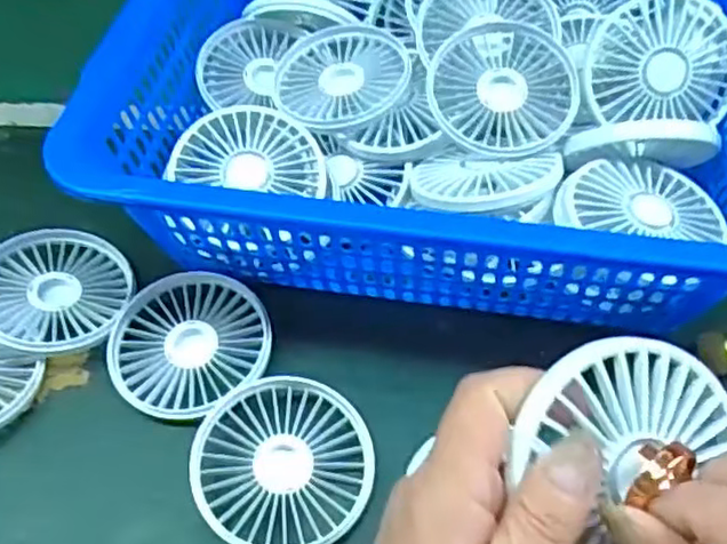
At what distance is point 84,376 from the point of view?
1.380ft

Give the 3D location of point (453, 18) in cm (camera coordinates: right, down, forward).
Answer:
(5.6, -15.8, 46.6)

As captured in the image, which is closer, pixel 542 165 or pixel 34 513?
pixel 34 513

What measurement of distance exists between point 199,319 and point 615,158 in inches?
9.97

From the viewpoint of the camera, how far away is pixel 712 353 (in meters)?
0.401

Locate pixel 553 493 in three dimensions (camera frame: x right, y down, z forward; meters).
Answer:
(0.055, 0.063, 0.214)

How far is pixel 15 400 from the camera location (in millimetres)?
403

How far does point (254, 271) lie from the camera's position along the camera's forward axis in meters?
0.430

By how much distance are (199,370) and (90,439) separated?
66 millimetres

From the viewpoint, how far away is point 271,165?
16.69 inches

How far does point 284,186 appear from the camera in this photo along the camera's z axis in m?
0.427

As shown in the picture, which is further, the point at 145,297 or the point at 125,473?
the point at 145,297

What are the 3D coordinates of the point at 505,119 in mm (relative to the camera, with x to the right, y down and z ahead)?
(84, -90, 438)

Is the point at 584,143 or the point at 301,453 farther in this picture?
the point at 584,143

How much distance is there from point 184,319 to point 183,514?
11.4cm

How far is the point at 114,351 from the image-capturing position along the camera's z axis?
416mm

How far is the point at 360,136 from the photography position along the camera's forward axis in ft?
1.509

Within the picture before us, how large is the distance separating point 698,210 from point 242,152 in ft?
0.835

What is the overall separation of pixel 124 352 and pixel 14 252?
99 millimetres

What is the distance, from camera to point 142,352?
1.383 feet

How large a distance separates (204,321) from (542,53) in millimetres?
256
